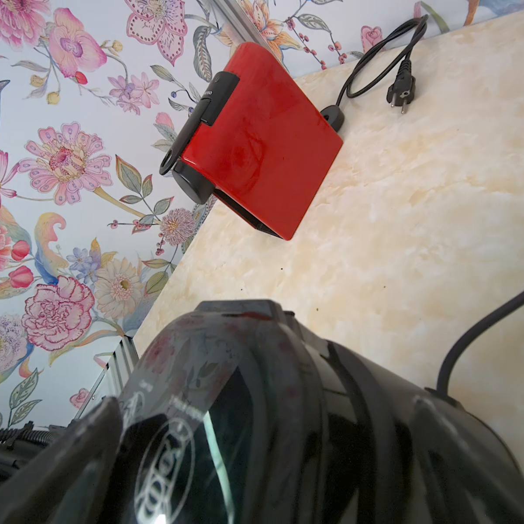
Please give the horizontal and the vertical move that line up the jaws with the red machine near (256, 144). 0.6 inches to the left and 1.2 inches up
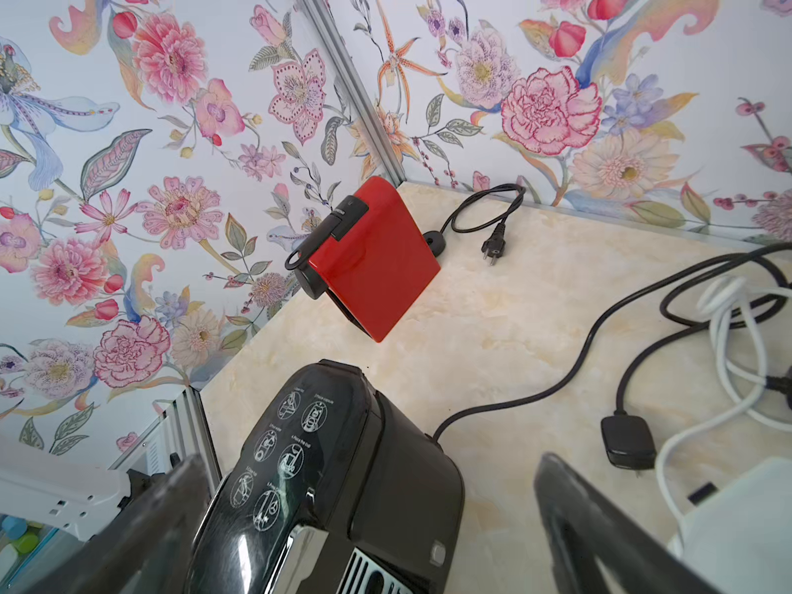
Please give the horizontal and the vertical move that line up the jaws with the black coffee machine near (336, 507). 1.0 inches to the left and 5.6 inches down
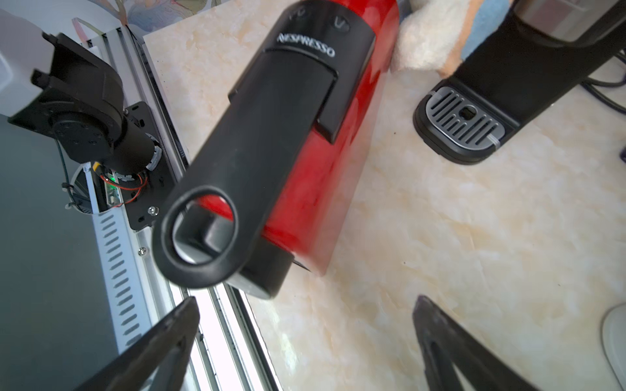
Please give the horizontal and the vertical move that line up the jaws with the red machine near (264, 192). 0.7 inches to the left and 1.8 inches up
